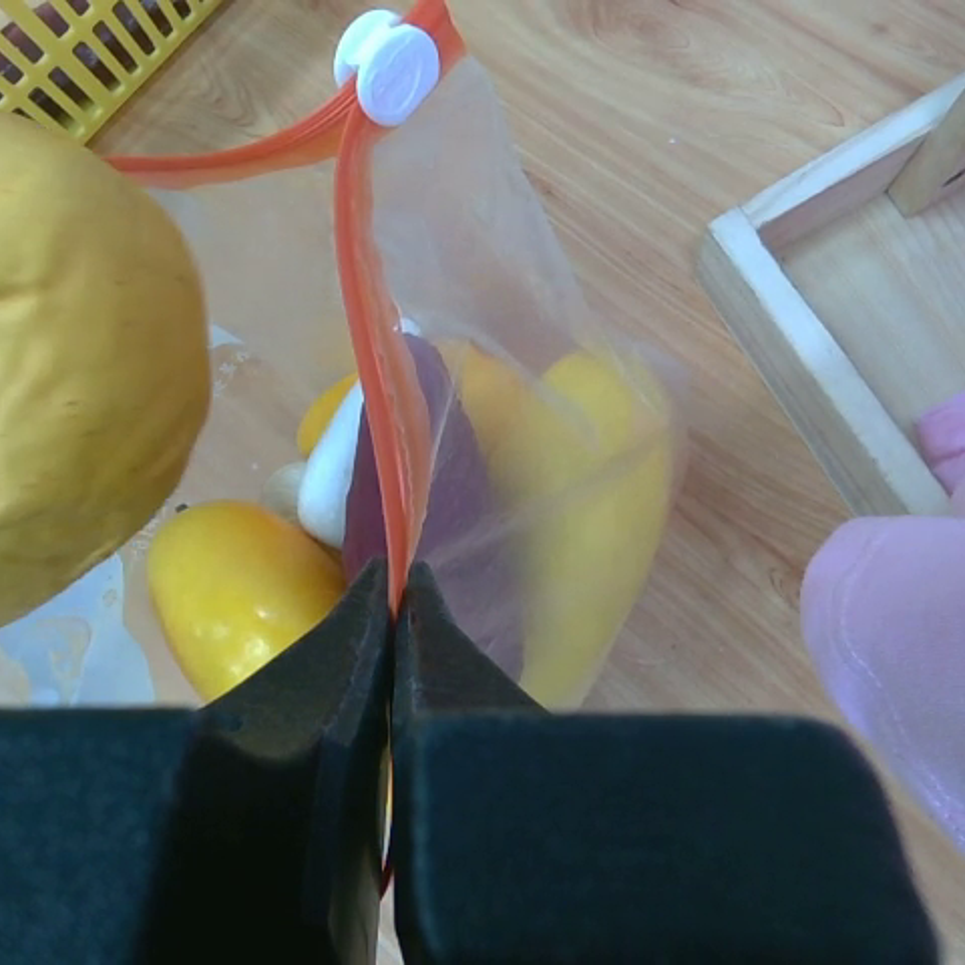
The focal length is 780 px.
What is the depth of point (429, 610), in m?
0.114
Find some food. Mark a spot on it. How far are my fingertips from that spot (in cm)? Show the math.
Where the fingertips would meet: pixel (398, 580), depth: about 14.9 cm
Food: pixel (244, 582), depth: about 22.7 cm
Forward = object depth - fingertip depth = 22.7 - 14.9 = 7.8 cm
Right of the fingertips: about -4.8 cm
Down from the fingertips: about 1.1 cm
Total distance = sqrt(forward^2 + right^2 + down^2) = sqrt(7.8^2 + (-4.8)^2 + 1.1^2) = 9.2 cm
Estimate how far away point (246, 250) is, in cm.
41.2
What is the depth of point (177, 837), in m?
0.033
